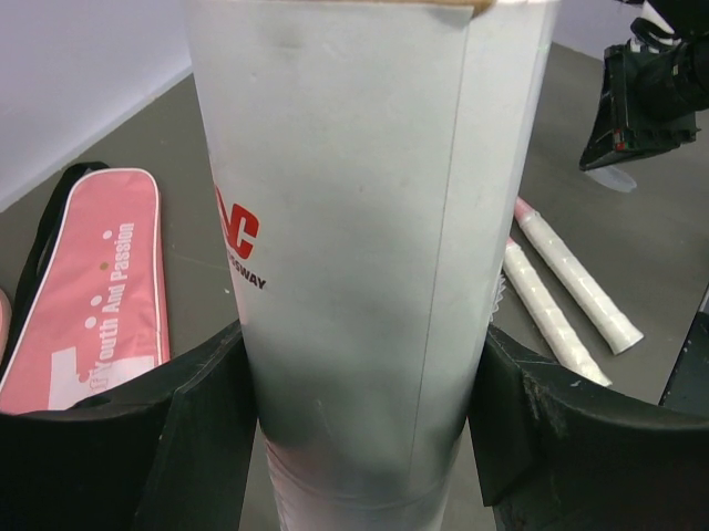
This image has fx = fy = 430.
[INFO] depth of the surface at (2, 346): 0.410 meters
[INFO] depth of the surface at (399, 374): 0.089 meters
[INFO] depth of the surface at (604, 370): 0.404 meters
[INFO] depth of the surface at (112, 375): 0.392 meters
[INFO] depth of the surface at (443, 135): 0.063 meters
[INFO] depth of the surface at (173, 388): 0.083 meters
